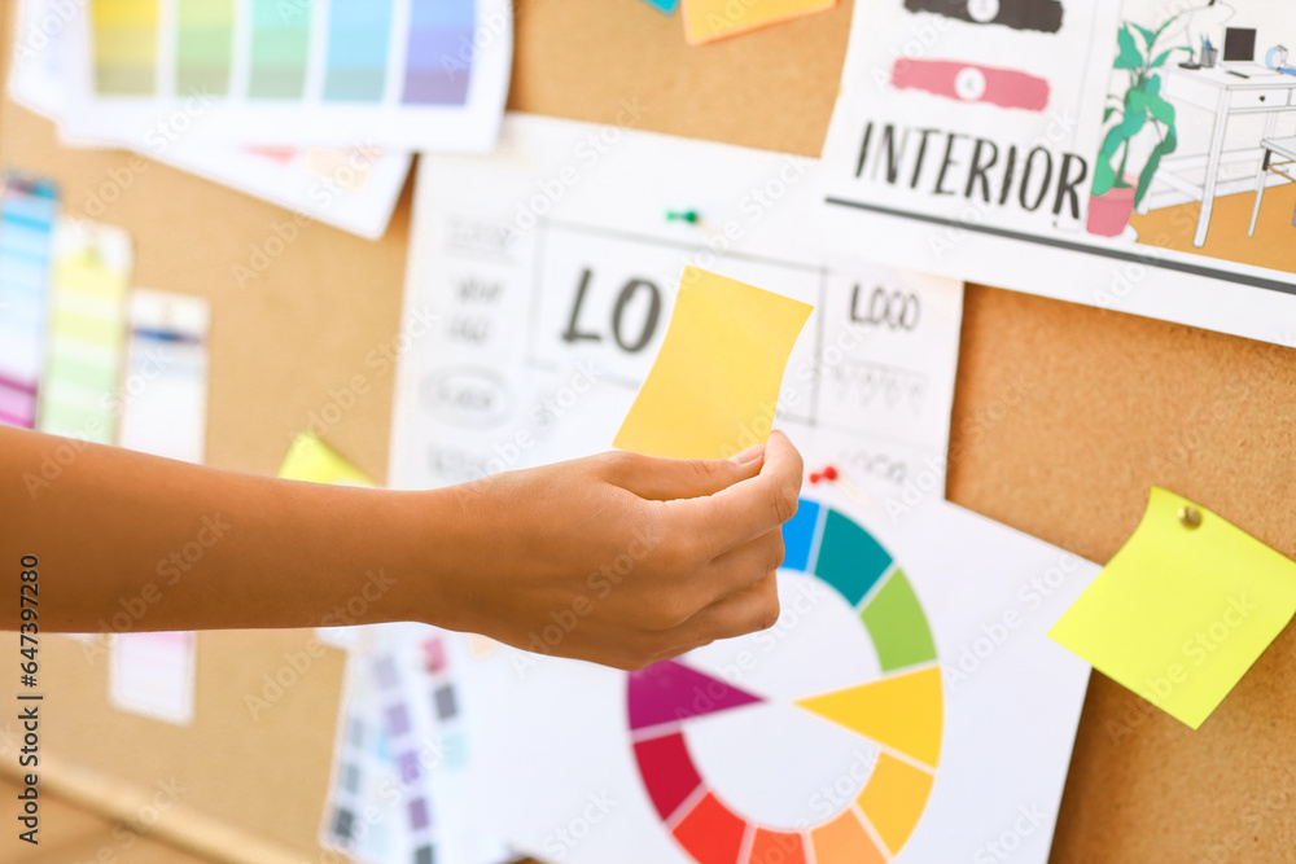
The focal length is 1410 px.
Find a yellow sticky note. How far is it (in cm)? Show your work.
Position in the image: (716, 371)
Edges: (661, 454), (765, 293)
Size in the image = √((765 − 661)² + (454 − 293)²) = 192 px
Physical size ≈ 6.8 cm
Depth = focal length × physical size / size in the image = 1410 × 6.8 / 192 = 49.9 cm
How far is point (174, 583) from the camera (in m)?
0.402
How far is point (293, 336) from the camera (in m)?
0.652
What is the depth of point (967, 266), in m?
0.506
